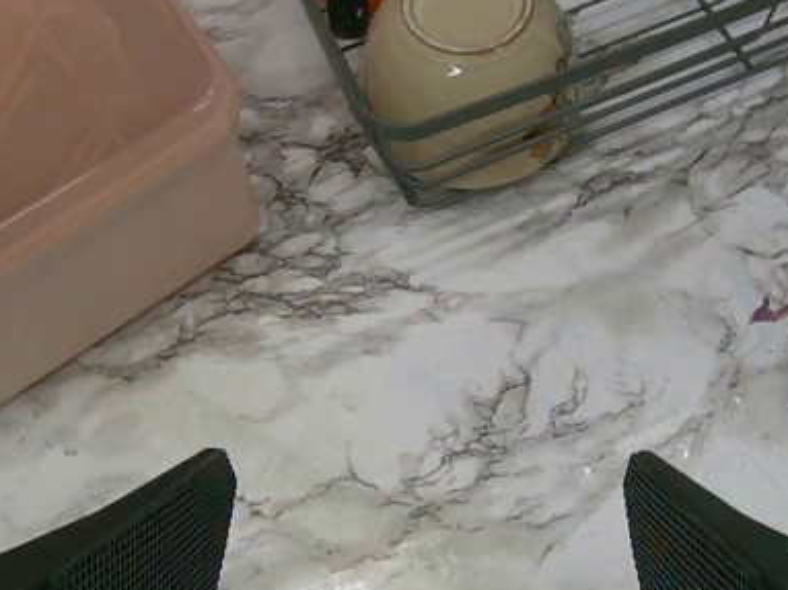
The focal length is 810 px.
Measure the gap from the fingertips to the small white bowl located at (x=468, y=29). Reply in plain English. Around 263 mm, I'd say.
